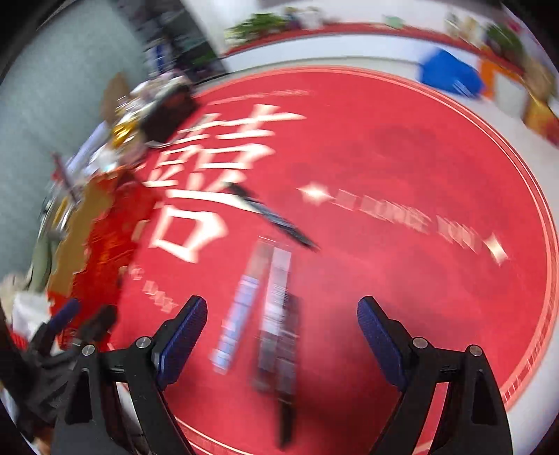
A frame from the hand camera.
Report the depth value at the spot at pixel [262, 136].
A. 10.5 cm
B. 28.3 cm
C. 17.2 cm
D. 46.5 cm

B

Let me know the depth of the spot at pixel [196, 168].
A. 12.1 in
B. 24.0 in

A

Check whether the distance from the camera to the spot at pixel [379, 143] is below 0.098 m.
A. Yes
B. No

B

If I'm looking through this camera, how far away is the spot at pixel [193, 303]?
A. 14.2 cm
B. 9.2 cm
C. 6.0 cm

B

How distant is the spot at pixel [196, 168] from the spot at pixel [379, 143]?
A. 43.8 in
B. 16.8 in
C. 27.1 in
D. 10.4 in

D

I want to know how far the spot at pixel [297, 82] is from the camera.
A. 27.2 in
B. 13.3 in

B

